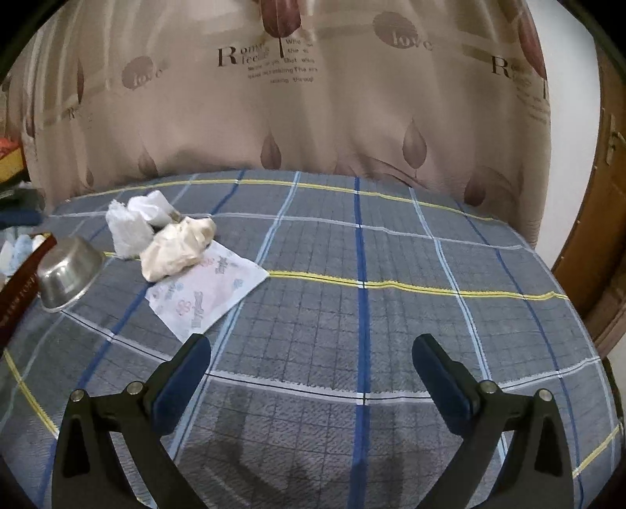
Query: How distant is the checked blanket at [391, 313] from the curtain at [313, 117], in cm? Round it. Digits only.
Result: 33
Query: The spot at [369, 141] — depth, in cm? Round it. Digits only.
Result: 38
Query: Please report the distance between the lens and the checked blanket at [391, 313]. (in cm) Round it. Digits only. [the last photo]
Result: 19
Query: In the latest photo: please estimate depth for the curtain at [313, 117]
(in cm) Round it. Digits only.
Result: 35
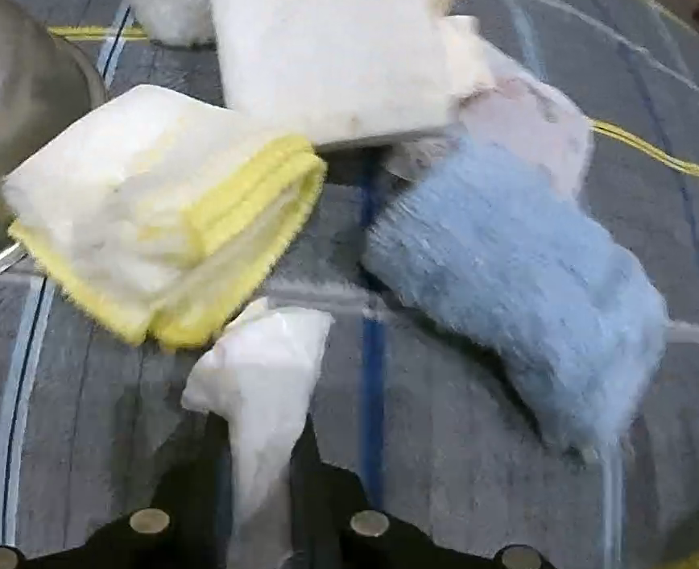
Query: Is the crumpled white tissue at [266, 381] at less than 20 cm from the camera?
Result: yes
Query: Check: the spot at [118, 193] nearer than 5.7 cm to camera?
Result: no
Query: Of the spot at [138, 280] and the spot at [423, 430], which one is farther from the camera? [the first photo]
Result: spot at [138, 280]
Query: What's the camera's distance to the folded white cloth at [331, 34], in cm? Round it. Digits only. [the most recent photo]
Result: 14
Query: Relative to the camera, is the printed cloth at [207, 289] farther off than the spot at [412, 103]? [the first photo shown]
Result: no
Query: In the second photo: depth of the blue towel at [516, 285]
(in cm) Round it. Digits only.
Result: 14
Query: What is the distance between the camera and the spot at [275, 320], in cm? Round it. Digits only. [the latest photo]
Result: 13
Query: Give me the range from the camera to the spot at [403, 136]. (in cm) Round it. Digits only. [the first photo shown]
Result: 36
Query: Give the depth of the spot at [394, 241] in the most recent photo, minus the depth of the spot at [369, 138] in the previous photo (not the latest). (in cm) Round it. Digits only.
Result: -24
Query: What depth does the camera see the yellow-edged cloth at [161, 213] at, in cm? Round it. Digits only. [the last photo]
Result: 10
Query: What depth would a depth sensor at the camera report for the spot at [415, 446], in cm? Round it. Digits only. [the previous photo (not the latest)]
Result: 10
